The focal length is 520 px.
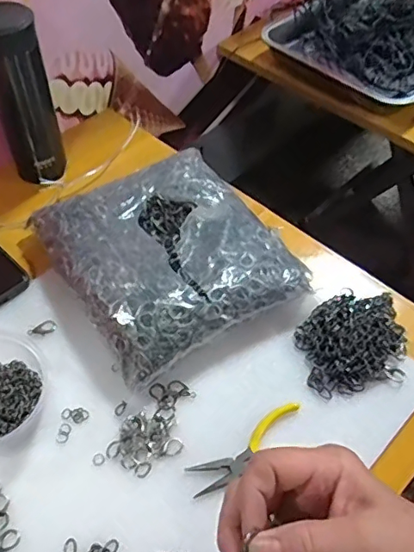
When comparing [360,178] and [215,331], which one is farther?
[360,178]

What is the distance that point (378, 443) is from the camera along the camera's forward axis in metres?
0.474

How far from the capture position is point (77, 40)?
0.693m

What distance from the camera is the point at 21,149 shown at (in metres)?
0.662

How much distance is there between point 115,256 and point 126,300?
7.0 centimetres

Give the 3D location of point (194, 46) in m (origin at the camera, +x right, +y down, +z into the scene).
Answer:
(-0.022, -0.357, 0.851)

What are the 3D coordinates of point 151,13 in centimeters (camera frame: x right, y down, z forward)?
(-7.9, -36.3, 75.9)

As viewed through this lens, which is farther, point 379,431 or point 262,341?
point 262,341

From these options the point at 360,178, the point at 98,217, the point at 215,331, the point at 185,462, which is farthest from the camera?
the point at 360,178

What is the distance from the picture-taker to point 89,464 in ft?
1.447

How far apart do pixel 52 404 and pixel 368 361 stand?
30.7cm

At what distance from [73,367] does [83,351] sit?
0.76 inches

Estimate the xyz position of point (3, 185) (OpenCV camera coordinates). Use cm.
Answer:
(-26.6, -11.5, 67.7)

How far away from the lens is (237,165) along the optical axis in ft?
4.255

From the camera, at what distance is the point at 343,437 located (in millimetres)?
475

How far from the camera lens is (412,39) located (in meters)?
0.846

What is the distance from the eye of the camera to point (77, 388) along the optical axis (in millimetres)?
486

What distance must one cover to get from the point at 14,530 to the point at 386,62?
81.0 centimetres

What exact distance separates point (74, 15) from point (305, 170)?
775 millimetres

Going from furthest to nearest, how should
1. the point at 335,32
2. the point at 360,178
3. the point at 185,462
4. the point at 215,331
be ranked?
the point at 360,178 > the point at 335,32 > the point at 215,331 > the point at 185,462

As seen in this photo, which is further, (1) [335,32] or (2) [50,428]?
(1) [335,32]

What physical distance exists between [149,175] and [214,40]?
361 mm

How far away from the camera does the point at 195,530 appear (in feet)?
1.347
